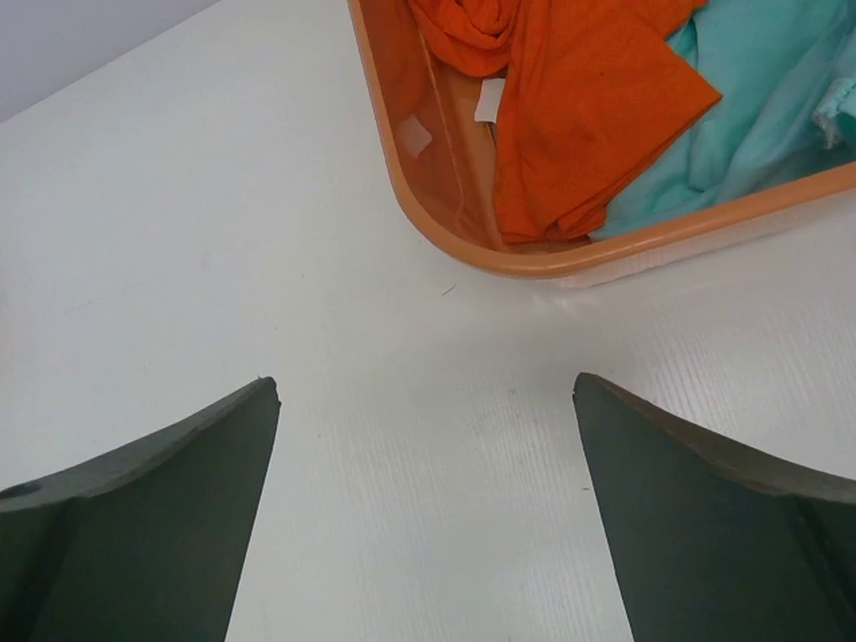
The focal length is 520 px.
Compare the orange cloth seen at (589, 107) and the orange tub seen at (442, 228): which is nearer the fingertips?
orange tub
How far should the end effector advance along its axis to be level with the mint t-shirt seen at (776, 121) (m)? Number only.
0.140
How far do the fingertips need to slide left or right to match up with the mint t-shirt seen at (776, 121) (m)? Number only. Use signs: + is right.
0.159
